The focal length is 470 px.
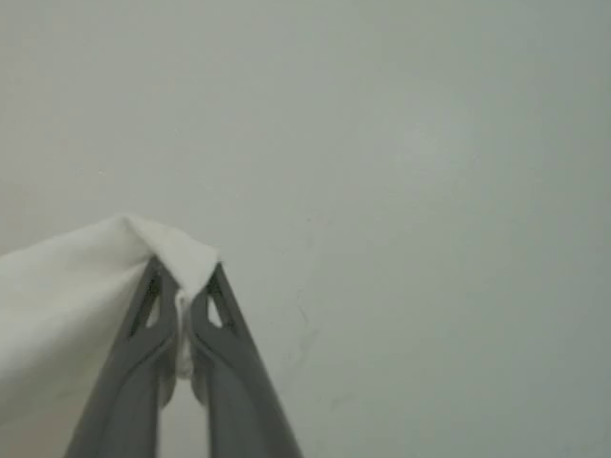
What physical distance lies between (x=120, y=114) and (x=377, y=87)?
0.528 ft

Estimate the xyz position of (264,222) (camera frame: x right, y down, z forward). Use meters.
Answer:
(-0.028, -0.004, 0.315)

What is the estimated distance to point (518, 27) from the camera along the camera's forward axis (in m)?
0.335

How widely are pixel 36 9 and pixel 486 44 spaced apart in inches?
11.17

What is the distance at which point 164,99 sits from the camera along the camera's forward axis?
0.894ft

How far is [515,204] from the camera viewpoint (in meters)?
0.337

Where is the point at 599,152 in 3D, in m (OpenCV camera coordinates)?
(0.184, -0.050, 0.347)

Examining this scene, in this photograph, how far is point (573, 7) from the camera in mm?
343

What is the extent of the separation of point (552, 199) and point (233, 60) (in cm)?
22.1

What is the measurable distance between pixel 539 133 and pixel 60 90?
303mm

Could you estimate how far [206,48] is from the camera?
0.910ft

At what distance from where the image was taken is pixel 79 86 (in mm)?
258

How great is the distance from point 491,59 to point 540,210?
0.332 ft

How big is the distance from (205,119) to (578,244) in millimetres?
251

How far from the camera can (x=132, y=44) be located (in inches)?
10.43

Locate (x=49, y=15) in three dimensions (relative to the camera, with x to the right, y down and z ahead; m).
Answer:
(-0.151, -0.129, 0.251)

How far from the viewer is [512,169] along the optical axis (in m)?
0.336

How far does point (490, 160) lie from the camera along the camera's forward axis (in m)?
0.331
